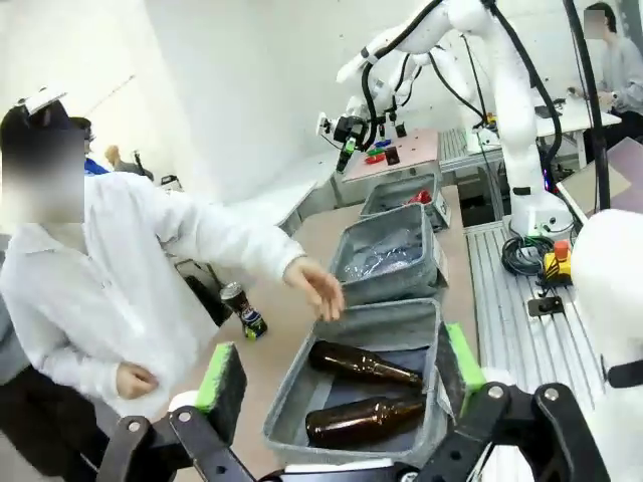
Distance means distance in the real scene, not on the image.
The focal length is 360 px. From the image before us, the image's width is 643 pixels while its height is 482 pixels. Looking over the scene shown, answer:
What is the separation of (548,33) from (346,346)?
374.5cm

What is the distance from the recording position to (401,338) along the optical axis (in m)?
0.60

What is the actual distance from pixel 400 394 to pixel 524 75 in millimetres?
825

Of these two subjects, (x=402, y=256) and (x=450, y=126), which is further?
(x=450, y=126)

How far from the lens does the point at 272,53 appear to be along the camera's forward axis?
3405 millimetres

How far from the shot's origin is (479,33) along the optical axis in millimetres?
763

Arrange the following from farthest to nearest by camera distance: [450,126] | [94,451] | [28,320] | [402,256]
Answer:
[450,126] → [94,451] → [402,256] → [28,320]

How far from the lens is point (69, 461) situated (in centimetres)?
94.7

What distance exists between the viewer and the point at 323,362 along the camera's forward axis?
0.57m

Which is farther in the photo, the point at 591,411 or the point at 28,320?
the point at 28,320

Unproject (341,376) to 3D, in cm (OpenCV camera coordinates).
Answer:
(2.9, 21.2, 57.1)

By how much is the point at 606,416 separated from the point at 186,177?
244.0 centimetres

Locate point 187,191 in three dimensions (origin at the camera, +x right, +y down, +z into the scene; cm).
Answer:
(-92.3, -37.8, 234.6)

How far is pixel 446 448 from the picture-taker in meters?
0.08

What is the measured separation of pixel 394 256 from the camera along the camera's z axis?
881mm

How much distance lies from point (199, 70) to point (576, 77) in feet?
11.35

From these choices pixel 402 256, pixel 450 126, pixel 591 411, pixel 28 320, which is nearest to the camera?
pixel 591 411

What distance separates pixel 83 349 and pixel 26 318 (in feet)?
0.50

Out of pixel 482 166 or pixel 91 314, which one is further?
pixel 482 166

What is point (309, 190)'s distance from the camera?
6.163 feet

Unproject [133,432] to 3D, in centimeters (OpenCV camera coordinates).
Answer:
(-5.5, 5.3, 8.5)

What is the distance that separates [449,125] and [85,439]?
375.8 centimetres

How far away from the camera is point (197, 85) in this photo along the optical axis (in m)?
2.21
